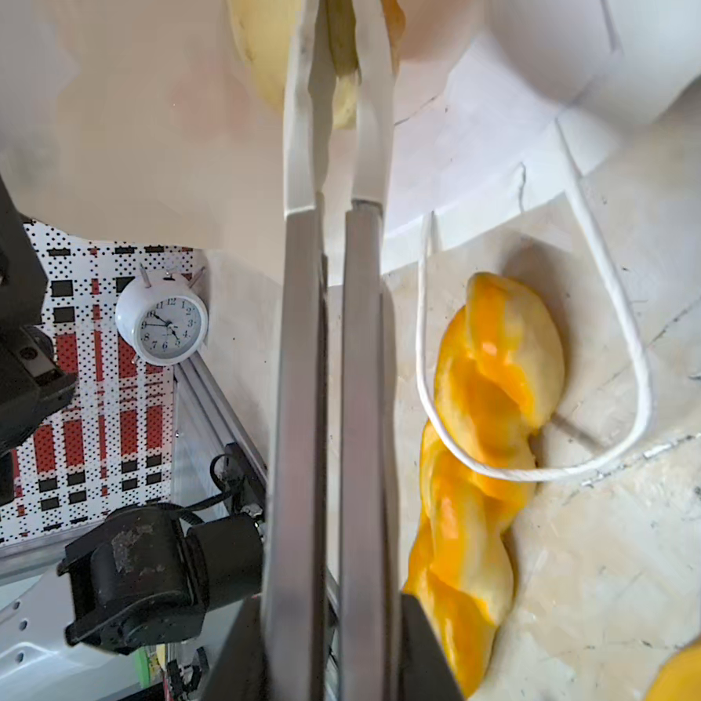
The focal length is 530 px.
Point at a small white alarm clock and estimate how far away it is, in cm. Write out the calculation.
Pixel: (158, 312)
Opposite edges: (129, 283), (193, 353)
Size in pixels = sqrt((193 - 129)^2 + (353 - 283)^2) = 95 px
Actual size ≈ 9.4 cm
Depth = focal length * actual size / size in pixels = 530 * 9.4 / 95 = 52.4 cm
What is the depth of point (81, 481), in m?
0.707
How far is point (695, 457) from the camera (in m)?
0.158
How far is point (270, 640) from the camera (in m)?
0.078
